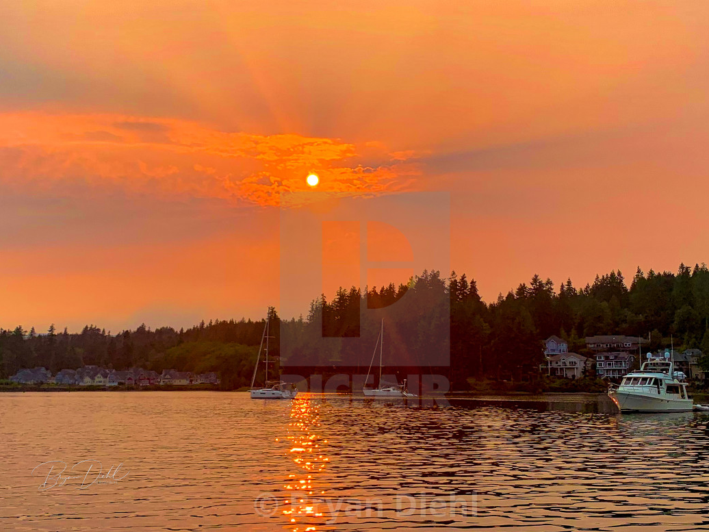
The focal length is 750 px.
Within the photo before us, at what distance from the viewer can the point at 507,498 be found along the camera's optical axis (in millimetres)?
30454

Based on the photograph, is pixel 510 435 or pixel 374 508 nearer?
pixel 374 508

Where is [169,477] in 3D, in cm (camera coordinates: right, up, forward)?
(-909, -1040, 3676)

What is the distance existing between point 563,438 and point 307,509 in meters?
33.2

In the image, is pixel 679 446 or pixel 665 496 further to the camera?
pixel 679 446

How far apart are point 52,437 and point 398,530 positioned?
45645 millimetres

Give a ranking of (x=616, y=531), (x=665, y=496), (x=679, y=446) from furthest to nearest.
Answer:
1. (x=679, y=446)
2. (x=665, y=496)
3. (x=616, y=531)

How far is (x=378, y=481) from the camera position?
34640 mm

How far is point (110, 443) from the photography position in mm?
55361

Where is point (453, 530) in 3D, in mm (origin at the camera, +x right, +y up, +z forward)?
(3309, -8868, 24904)

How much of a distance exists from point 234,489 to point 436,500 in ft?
29.9

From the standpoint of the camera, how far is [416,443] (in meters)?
52.8

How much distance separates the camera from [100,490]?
108 ft

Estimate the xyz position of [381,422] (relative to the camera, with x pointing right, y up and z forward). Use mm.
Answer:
(2739, -15805, 75400)

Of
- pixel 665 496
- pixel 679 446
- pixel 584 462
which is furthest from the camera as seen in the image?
pixel 679 446

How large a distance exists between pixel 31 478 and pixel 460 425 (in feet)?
136

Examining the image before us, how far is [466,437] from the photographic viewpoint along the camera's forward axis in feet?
185

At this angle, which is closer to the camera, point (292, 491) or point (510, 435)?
point (292, 491)

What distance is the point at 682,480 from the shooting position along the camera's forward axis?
35.2 metres

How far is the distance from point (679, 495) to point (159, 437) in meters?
41.7

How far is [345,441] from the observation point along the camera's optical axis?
178 ft

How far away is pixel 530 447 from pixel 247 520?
90.6ft

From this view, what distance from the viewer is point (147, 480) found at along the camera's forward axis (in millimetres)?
35897
